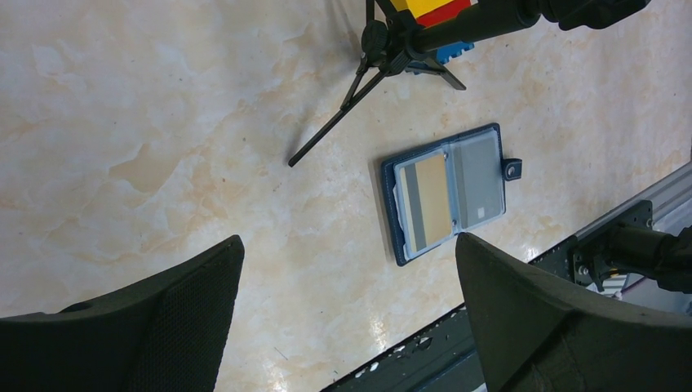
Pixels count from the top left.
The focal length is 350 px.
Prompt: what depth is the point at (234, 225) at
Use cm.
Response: 27.1

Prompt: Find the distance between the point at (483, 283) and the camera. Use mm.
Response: 117

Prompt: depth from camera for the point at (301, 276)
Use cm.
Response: 30.5

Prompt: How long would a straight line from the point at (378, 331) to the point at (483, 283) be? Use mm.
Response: 262

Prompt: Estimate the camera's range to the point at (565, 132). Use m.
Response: 0.436

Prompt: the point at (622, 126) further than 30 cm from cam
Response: Yep.

